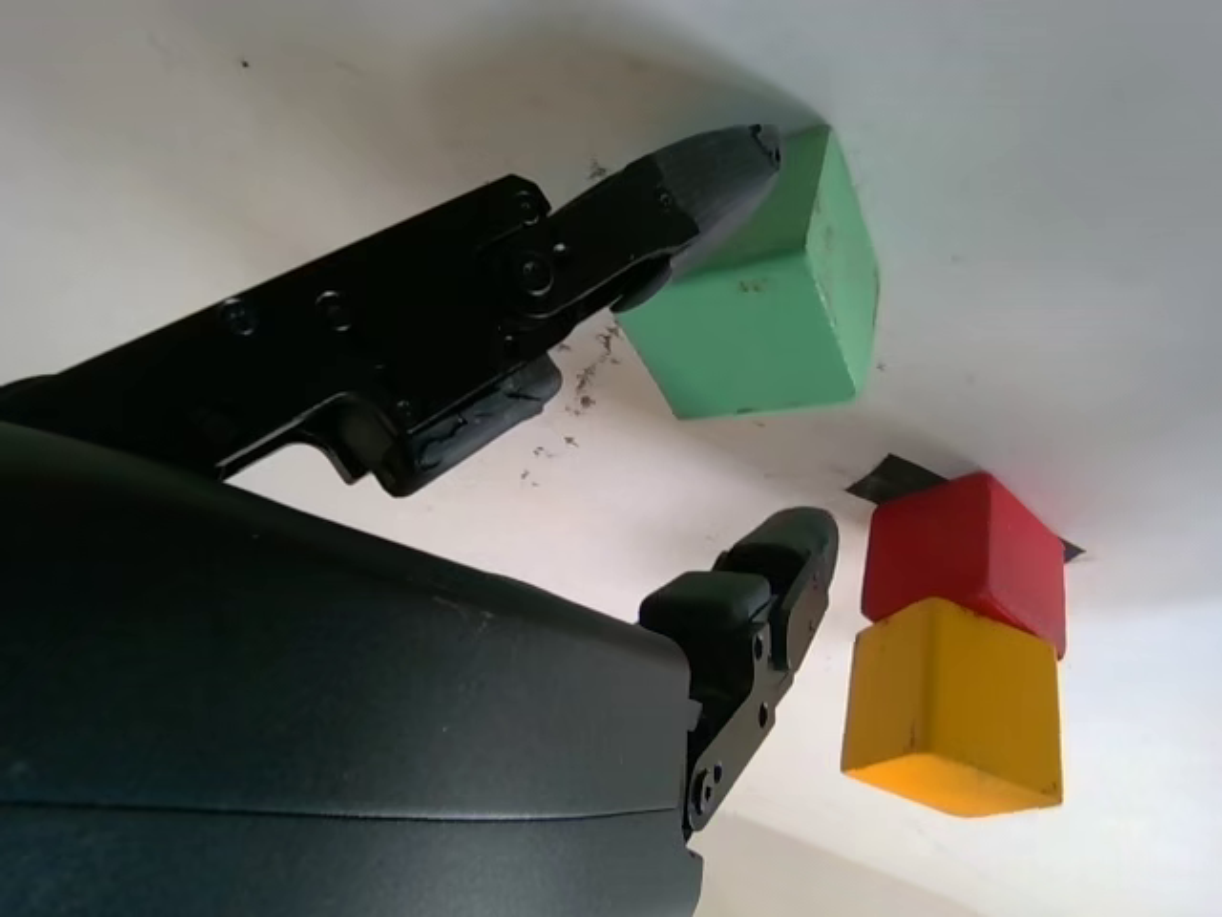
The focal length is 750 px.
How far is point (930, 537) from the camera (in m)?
0.255
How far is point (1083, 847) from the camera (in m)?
0.500
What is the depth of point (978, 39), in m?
0.150
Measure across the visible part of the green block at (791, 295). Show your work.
Physical size ≈ 6.7 cm
Edge pixels: (680, 418), (863, 218)
Apparent size = sqrt((863 - 680)^2 + (418 - 218)^2) = 271 px
